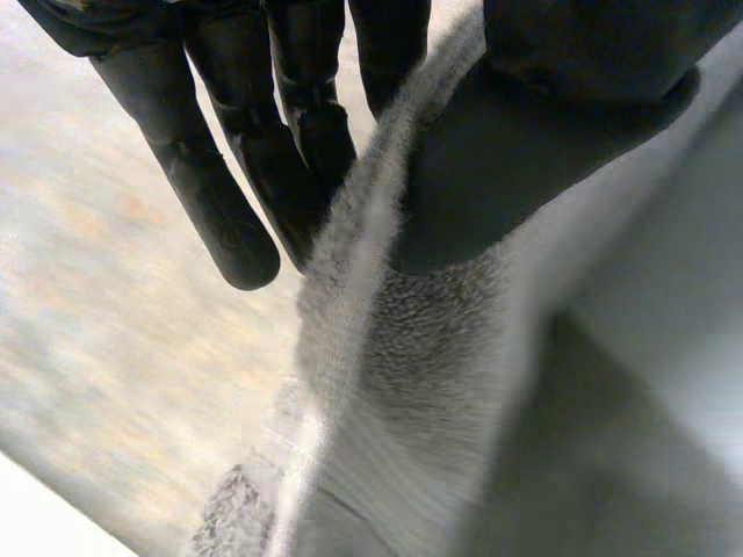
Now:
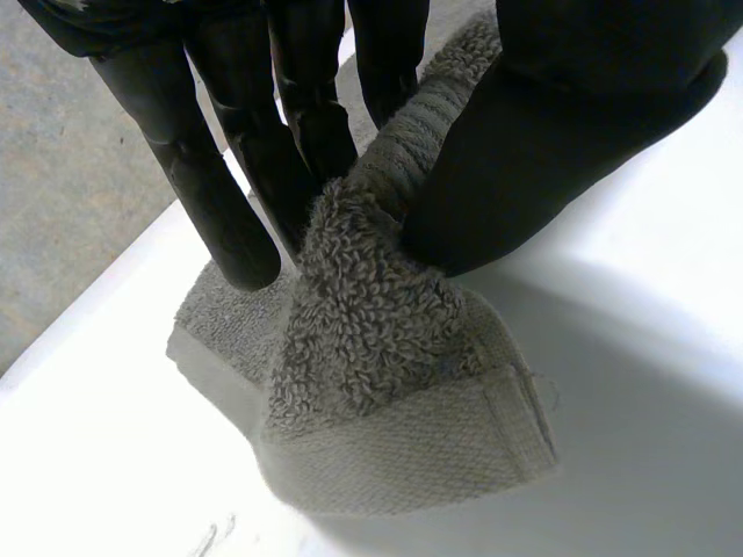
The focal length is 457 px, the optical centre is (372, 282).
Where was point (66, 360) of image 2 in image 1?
out of view
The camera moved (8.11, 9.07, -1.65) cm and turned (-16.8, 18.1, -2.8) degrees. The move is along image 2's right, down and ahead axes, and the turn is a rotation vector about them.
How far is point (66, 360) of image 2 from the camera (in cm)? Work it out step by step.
Same point in image 1: out of view, so can't triangulate
Depth by eye ≈ 47.1 cm
